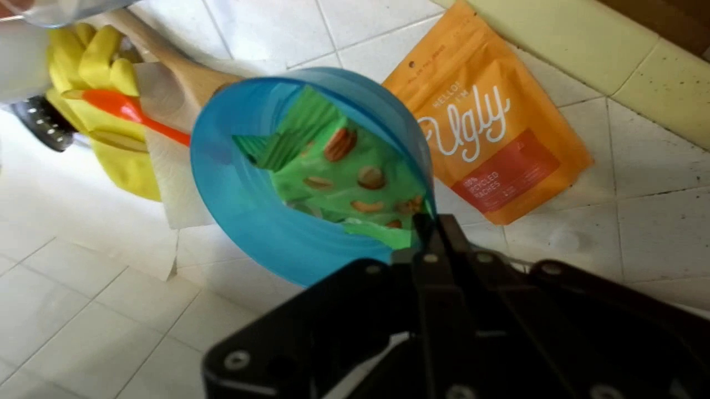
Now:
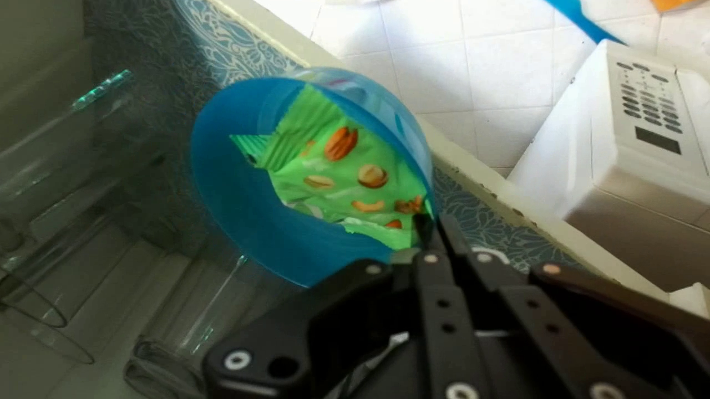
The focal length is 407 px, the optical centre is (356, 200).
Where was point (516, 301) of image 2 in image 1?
on the gripper
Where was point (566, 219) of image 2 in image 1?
out of view
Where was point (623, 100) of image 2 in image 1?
hidden
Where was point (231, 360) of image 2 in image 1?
on the gripper
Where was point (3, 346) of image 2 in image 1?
out of view
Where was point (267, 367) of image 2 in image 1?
on the gripper
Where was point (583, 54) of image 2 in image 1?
hidden
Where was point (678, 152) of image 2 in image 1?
out of view
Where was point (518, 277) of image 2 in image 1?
on the gripper
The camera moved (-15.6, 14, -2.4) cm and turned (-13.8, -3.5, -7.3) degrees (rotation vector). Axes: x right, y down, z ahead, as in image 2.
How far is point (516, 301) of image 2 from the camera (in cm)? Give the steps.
Same point in image 1: it moves with the camera, so can't triangulate
Depth by eye ≈ 9.9 cm
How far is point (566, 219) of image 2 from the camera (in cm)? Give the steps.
Same point in image 1: out of view, so can't triangulate
Depth by eye ≈ 35.8 cm
